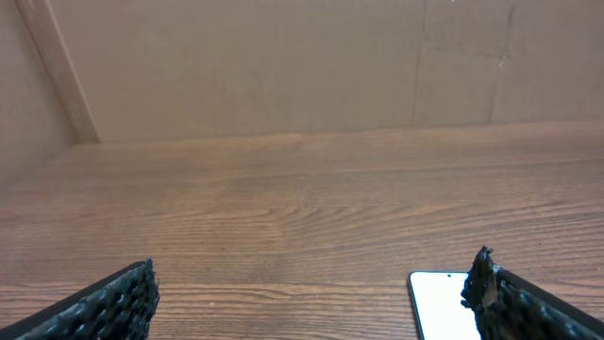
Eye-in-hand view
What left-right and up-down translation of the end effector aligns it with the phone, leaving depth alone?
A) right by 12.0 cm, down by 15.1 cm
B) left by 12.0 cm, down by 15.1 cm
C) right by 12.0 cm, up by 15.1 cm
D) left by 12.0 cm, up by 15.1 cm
A)
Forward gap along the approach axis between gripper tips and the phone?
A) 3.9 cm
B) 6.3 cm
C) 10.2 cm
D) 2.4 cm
C)
